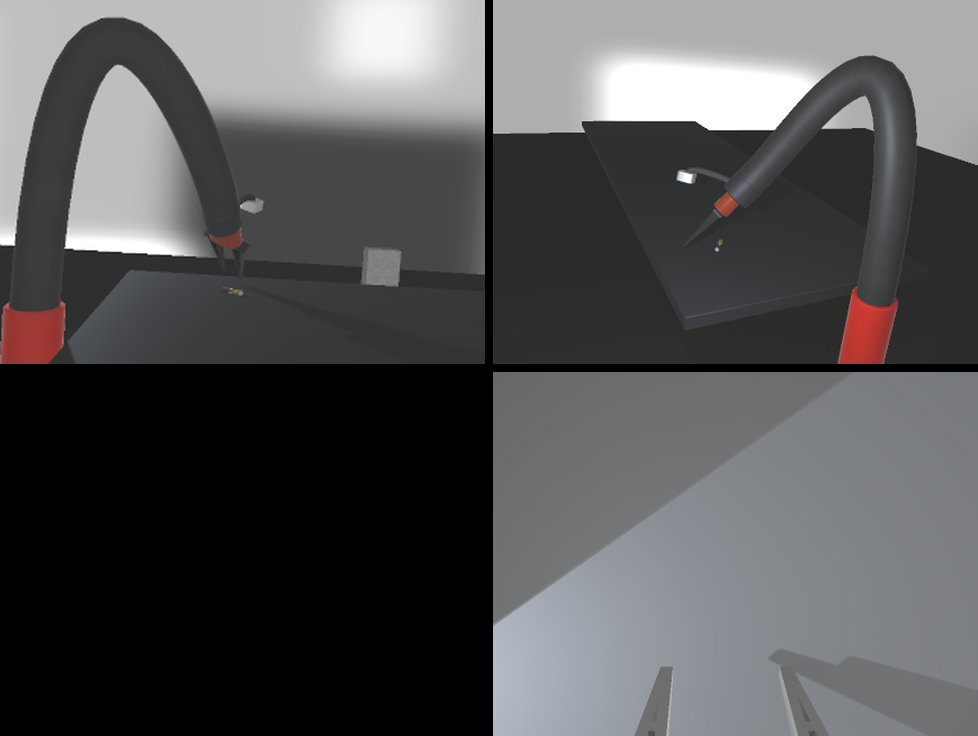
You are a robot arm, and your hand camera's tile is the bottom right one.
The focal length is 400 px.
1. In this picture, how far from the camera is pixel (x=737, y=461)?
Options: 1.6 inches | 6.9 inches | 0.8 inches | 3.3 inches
6.9 inches
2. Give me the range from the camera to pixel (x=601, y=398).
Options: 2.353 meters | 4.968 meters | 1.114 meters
1.114 meters
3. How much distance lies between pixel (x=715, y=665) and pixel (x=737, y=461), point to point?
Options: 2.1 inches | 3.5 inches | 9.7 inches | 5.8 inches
3.5 inches
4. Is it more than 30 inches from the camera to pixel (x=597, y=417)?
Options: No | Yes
Yes
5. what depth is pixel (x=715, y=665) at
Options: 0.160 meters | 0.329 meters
0.160 meters
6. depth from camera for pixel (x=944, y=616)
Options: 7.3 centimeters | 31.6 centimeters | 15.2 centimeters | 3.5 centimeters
15.2 centimeters
